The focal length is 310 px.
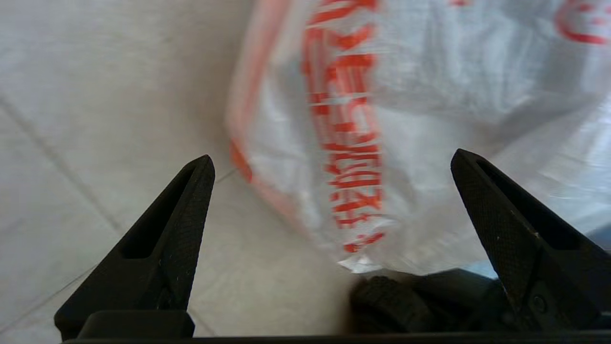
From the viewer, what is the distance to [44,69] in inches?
8.92

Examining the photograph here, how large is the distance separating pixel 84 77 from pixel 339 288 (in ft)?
1.374

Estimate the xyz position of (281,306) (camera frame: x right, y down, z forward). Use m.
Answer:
(-0.030, 0.181, 0.430)

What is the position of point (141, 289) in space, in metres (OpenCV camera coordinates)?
(-0.037, 0.026, 0.071)

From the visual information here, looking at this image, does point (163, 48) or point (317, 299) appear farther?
point (317, 299)

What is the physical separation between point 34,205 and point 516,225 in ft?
1.019

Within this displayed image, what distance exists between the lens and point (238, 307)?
0.387m

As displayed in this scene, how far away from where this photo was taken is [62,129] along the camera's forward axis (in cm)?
24.1

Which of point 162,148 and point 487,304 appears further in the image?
point 487,304

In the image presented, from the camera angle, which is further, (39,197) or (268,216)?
(268,216)

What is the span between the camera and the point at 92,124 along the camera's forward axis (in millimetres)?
252

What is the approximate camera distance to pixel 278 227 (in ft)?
1.270

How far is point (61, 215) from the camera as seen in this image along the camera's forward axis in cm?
25.2

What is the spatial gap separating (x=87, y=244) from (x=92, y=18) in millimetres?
184

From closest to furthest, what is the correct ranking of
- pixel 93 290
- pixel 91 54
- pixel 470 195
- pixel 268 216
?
pixel 93 290 → pixel 470 195 → pixel 91 54 → pixel 268 216

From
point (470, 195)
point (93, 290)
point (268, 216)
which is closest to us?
point (93, 290)

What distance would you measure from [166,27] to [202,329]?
0.323 meters

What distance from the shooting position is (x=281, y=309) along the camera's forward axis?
1.409ft

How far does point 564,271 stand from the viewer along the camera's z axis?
0.236ft

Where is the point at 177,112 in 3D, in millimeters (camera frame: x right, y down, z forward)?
(-117, -60, 288)

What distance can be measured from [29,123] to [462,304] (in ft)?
1.619

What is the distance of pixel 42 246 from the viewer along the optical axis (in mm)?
248

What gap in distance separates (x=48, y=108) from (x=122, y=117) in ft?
0.159
